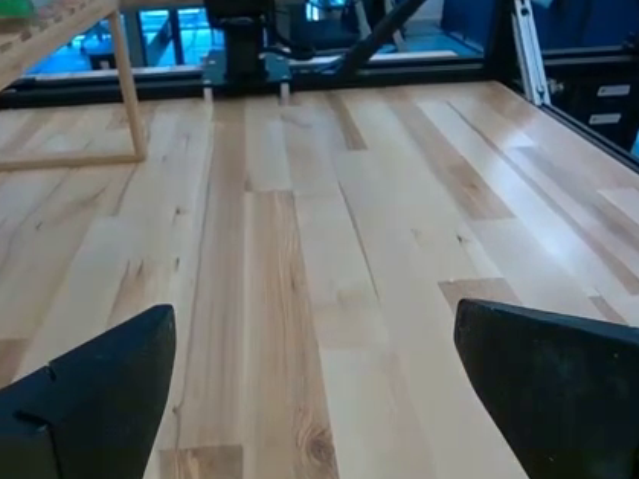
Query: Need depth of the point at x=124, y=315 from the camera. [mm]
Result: 333
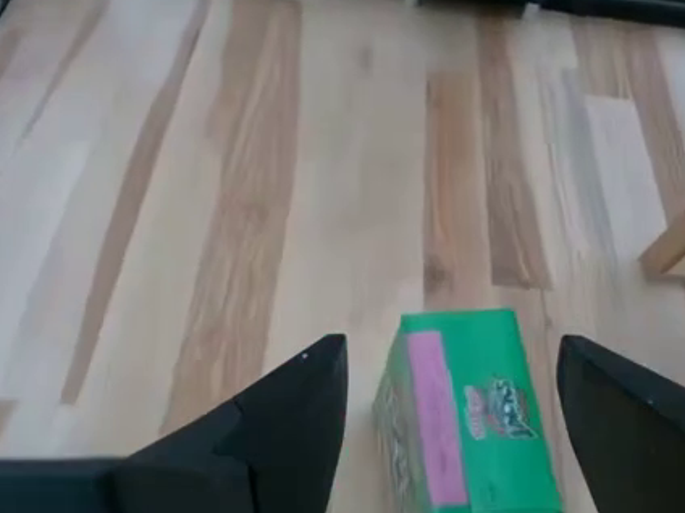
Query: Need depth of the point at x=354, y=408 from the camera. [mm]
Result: 282
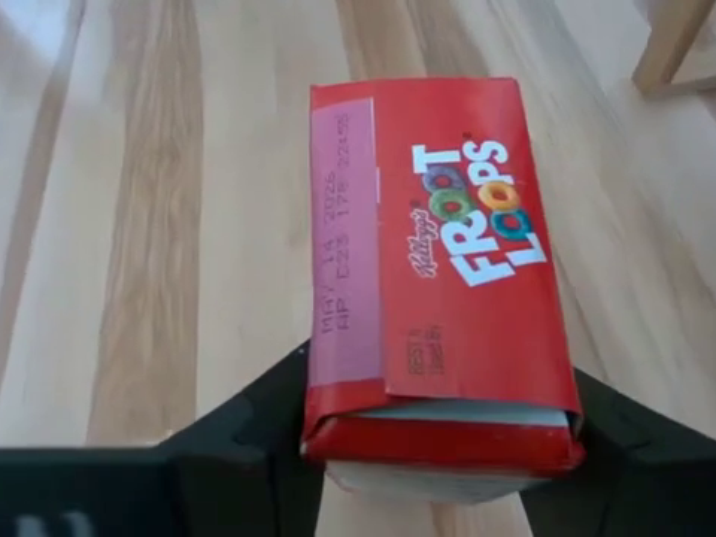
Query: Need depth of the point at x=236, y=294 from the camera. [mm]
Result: 228
